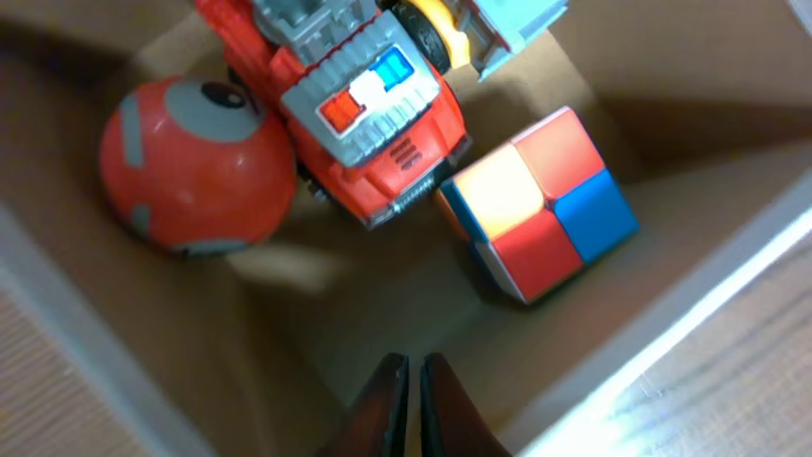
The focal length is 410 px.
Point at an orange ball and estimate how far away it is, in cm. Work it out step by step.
Location: (198, 164)
Endpoints: (197, 81), (197, 254)
Span in the image = 254 - 81 = 173 px
True span ~ 5.1 cm
Distance from the camera = focal length * true span / span in the image = 410 * 5.1 / 173 = 12.1 cm
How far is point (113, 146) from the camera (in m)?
0.114
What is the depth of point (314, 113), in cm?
11.5
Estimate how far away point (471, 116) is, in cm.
18.5
